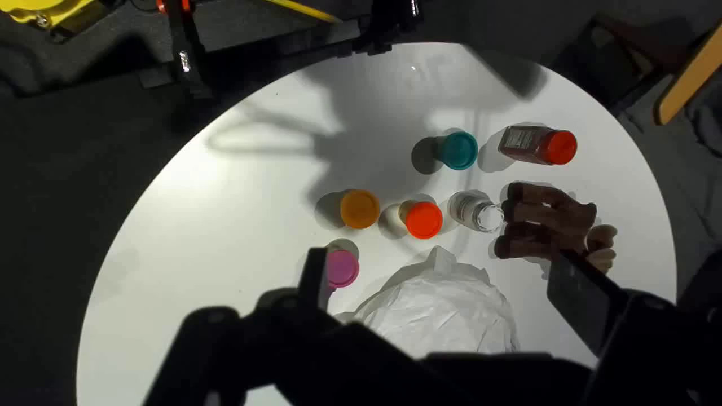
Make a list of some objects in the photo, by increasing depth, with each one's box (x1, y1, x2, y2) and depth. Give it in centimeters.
orange lidded container: [340, 189, 380, 229]; 51.7 cm
red capped spice bottle: [498, 126, 577, 165]; 53.0 cm
orange lidded container: [399, 201, 443, 240]; 54.1 cm
teal lidded container: [435, 131, 478, 170]; 54.2 cm
clear glass jar: [448, 191, 504, 233]; 56.1 cm
brown toy hand: [495, 183, 616, 271]; 60.0 cm
white plastic bag: [353, 246, 519, 358]; 63.1 cm

